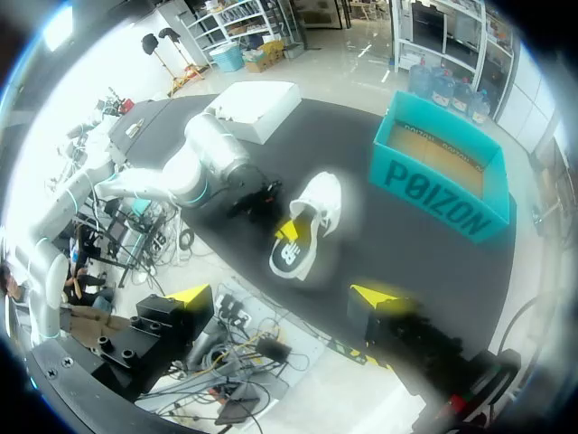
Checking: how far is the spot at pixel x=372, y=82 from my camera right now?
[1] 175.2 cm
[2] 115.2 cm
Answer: [1] 175.2 cm
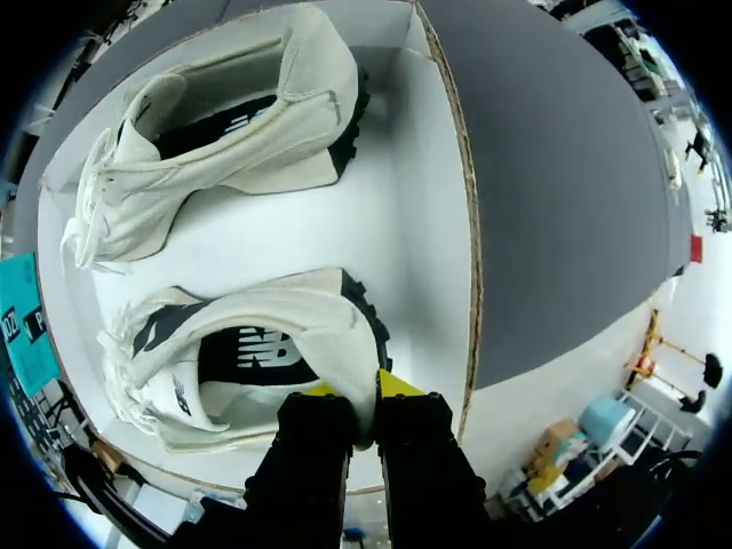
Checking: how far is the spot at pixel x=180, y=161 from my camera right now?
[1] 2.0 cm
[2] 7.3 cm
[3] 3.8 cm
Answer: [2] 7.3 cm
